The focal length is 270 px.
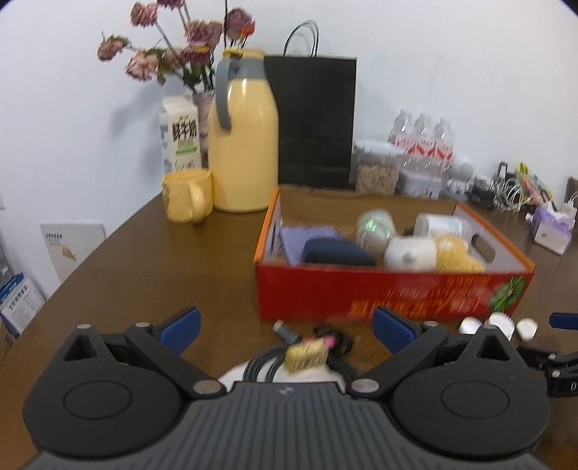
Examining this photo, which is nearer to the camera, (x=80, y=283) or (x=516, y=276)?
(x=516, y=276)

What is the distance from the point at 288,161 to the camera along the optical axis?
0.603 metres

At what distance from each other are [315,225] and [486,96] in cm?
71.6

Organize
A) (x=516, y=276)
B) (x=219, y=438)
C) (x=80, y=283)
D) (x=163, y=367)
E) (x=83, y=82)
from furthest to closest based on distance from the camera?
(x=83, y=82) → (x=80, y=283) → (x=516, y=276) → (x=163, y=367) → (x=219, y=438)

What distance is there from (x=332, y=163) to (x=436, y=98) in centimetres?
39.1

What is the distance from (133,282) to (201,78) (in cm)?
46.7

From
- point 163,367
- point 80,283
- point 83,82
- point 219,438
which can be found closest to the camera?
point 219,438

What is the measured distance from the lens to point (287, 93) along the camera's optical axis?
53.6cm

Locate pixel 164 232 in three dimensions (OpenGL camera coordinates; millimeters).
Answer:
(-208, 16, -426)

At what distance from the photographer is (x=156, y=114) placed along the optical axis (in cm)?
64.5

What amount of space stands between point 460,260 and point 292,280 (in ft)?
0.674

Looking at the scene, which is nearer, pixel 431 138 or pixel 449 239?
pixel 449 239

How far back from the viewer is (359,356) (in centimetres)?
22.1

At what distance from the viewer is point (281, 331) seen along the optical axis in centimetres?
23.4

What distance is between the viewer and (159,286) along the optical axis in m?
0.299

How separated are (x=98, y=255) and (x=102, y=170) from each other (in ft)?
1.787

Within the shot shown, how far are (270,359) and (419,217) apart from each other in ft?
0.945

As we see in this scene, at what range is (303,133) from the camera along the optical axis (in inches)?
22.62

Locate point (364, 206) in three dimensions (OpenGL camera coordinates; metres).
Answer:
(0.126, 0.057, -0.426)

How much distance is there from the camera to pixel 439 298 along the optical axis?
23.2cm

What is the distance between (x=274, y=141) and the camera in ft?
1.606

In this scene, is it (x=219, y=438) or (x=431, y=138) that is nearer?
(x=219, y=438)

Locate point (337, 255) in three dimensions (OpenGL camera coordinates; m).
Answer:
(0.048, -0.013, -0.254)
